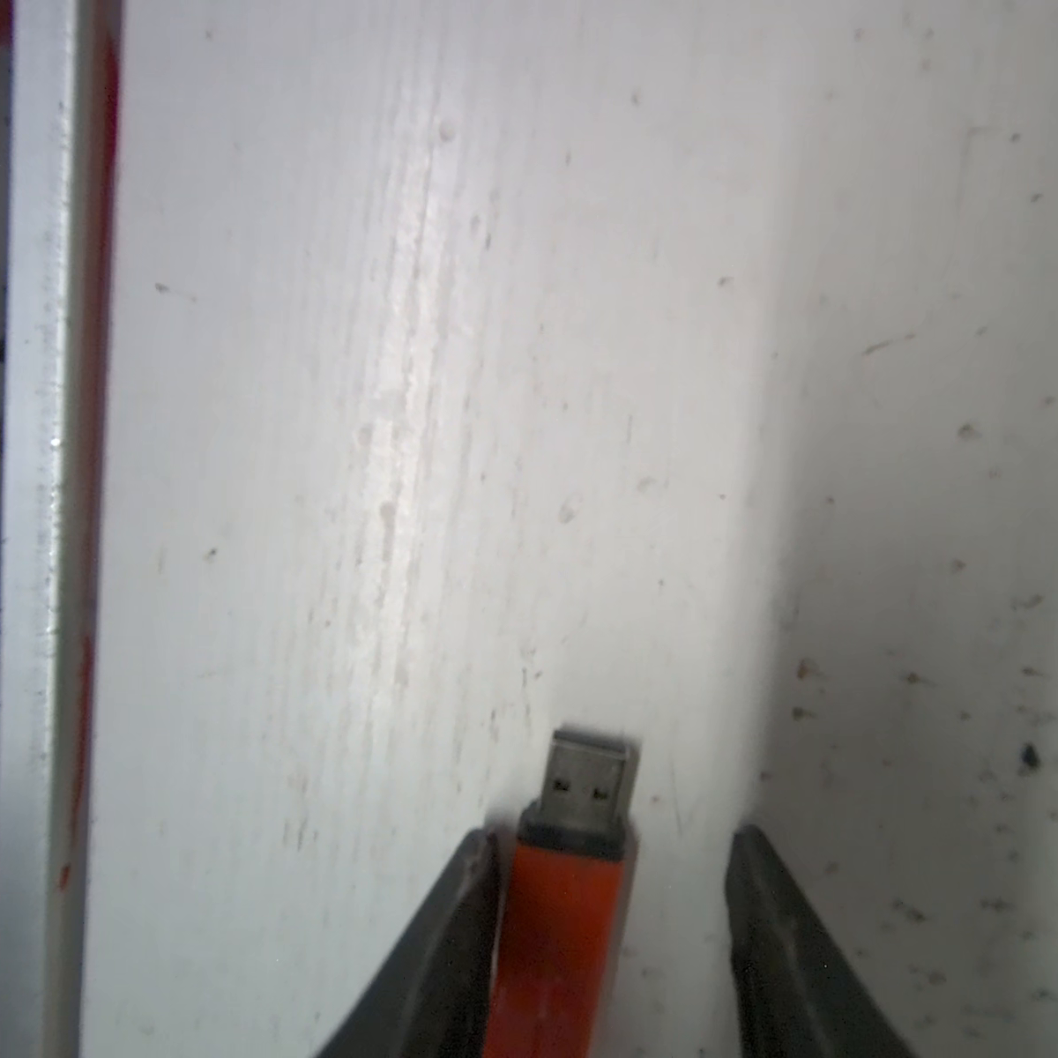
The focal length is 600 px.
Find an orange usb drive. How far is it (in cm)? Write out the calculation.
Location: (571, 835)
Edge pixels: (507, 891), (616, 910)
Size in pixels = √((616 − 507)² + (910 − 891)²) = 111 px
True size ≈ 1.7 cm
Depth = focal length × true size ÷ size in pixels = 600 × 1.7 ÷ 111 = 9.2 cm
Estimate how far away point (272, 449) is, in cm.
9.2
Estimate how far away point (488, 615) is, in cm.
9.4
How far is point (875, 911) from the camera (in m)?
0.099
